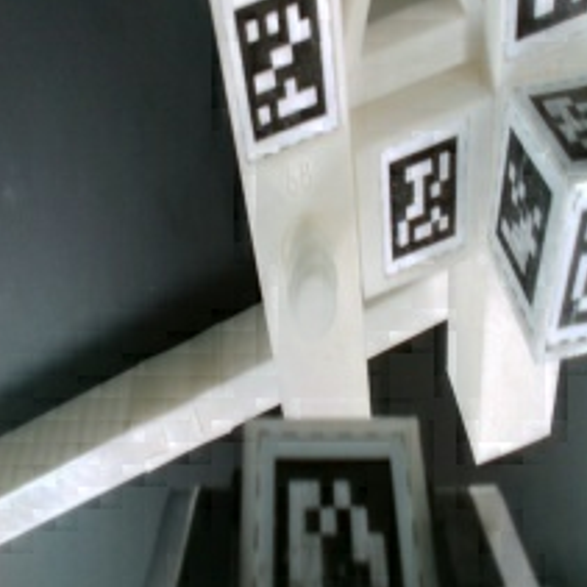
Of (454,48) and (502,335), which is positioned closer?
(454,48)

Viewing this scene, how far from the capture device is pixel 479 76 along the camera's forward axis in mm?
122

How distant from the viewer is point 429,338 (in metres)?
0.289

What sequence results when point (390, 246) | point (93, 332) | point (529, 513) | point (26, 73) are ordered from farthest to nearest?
point (529, 513) → point (93, 332) → point (26, 73) → point (390, 246)

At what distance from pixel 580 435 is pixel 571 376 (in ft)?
0.147

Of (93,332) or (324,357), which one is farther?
(93,332)

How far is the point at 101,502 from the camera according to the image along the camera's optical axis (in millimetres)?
311

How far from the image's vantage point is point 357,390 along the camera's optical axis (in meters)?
0.154

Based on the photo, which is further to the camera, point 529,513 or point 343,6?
point 529,513

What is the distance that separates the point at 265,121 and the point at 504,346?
0.321ft

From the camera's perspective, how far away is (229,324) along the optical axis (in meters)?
0.262

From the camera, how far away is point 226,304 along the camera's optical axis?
0.263 m

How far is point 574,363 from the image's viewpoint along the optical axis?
311 mm

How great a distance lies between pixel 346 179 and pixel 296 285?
23mm

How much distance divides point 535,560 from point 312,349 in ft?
1.176

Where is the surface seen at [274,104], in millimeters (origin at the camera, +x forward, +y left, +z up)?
(114, 5, 28)

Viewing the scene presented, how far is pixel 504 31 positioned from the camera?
0.113 metres

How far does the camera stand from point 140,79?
0.210 metres

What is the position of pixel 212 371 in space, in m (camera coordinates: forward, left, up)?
(0.250, 0.046, -0.025)

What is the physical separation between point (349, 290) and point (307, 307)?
23mm

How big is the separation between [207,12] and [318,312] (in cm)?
12.1

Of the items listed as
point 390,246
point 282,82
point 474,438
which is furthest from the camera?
point 474,438

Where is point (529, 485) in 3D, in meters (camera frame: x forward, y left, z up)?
(0.358, -0.194, -0.088)
